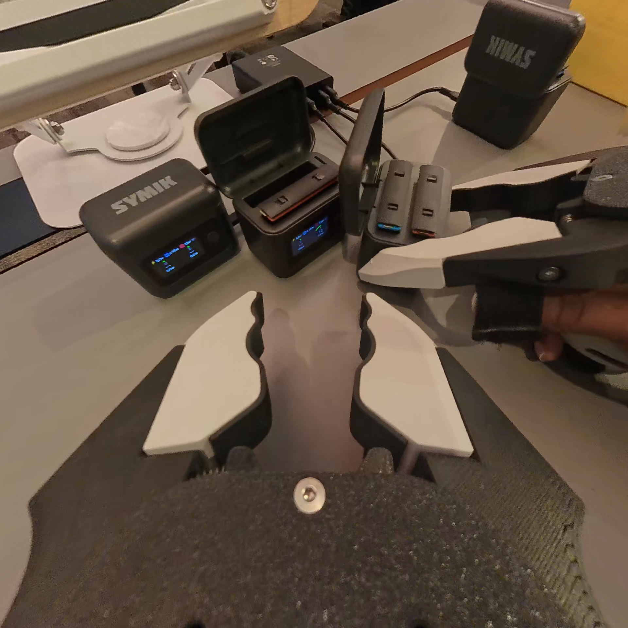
Measured from the camera, the yellow bin @ 604,44 is 27.2 centimetres away.
Checking point 105,308 against the closed charger @ 159,227, the farther from the camera turns out to be point 105,308.
The camera's distance to point 408,130 is greater than its distance to point 552,461 by 13.5 centimetres.
